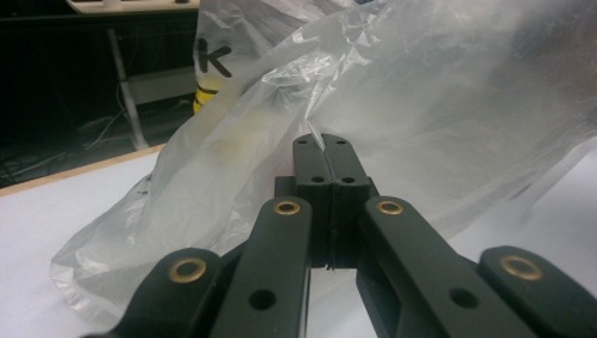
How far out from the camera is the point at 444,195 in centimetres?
15.6

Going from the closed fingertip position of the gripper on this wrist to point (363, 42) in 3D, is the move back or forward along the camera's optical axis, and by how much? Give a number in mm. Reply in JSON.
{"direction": "forward", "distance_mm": 26}

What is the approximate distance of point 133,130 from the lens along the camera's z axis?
1.64m

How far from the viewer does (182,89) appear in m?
1.70

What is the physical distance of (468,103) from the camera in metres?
0.14

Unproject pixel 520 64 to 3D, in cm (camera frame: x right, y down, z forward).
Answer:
(9.6, -4.6, 13.2)

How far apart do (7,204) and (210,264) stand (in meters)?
0.39

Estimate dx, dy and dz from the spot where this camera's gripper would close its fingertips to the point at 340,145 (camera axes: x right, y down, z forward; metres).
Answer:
(0.011, -0.004, 0.005)

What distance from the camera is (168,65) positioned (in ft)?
5.47

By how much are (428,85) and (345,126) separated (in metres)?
0.04

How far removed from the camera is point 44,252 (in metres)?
0.27

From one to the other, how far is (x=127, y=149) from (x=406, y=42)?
1.83m

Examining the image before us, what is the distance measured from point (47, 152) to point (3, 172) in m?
0.18

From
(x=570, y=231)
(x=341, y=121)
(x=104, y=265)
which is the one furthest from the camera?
(x=570, y=231)

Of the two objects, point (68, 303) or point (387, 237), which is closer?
point (387, 237)

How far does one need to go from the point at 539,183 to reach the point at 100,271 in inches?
19.95

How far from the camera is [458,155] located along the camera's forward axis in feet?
0.49

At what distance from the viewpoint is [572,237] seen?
1.061 ft

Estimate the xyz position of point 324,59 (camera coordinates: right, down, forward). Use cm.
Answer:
(1.2, -4.9, 13.8)

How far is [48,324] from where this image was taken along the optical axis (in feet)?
0.73

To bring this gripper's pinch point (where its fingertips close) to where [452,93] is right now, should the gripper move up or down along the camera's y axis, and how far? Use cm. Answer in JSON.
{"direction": "up", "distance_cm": 3.0}

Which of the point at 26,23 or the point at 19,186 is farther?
the point at 26,23

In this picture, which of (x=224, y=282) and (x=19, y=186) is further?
(x=19, y=186)

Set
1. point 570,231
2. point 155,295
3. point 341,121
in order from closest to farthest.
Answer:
point 155,295, point 341,121, point 570,231

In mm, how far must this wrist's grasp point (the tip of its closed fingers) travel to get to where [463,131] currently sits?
85

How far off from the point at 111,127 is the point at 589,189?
2.00 m

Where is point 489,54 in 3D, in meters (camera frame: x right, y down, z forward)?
(0.083, -0.050, 0.133)
